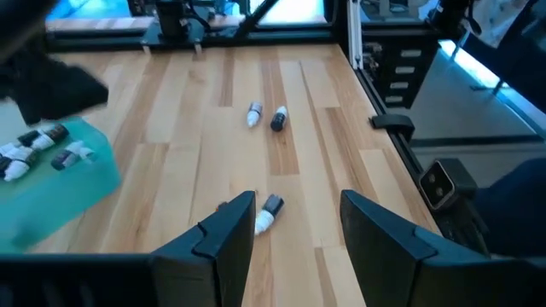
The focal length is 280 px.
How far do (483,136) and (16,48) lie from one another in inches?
89.35

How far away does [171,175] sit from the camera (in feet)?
1.158

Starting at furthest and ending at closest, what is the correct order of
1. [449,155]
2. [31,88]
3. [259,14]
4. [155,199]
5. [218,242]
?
[449,155] → [259,14] → [155,199] → [31,88] → [218,242]

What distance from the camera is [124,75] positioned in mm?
524

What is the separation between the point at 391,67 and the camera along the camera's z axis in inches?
26.59

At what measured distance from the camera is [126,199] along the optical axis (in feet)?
1.072

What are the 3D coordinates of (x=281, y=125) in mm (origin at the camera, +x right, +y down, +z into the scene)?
(9, -45, 407)

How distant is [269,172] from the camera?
35.8 cm

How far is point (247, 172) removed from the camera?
357mm

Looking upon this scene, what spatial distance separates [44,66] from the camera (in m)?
0.240

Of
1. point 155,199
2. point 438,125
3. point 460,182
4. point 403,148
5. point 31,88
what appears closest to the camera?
point 31,88

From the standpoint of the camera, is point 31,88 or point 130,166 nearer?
point 31,88

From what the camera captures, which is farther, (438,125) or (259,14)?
(438,125)

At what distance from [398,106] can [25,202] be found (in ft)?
2.519

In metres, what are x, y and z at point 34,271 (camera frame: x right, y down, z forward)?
(-0.030, 0.015, 0.035)

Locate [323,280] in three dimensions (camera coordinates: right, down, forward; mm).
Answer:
(47, 119, 264)

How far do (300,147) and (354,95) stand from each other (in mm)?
167

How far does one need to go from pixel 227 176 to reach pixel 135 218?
0.115 meters

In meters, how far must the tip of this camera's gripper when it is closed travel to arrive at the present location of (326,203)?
0.225

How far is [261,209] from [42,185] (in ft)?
0.698

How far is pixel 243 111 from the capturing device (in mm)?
449

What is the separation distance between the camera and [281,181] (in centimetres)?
34.9

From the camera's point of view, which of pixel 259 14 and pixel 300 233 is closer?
pixel 300 233

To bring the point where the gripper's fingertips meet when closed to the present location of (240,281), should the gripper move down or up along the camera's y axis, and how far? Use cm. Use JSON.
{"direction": "down", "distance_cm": 1.8}

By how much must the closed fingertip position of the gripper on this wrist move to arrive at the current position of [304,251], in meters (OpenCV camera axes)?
(0.020, 0.079, 0.174)

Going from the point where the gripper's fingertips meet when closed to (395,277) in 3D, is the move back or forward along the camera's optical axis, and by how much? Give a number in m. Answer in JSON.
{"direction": "back", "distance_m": 0.044}

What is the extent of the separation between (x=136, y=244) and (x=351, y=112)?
353 millimetres
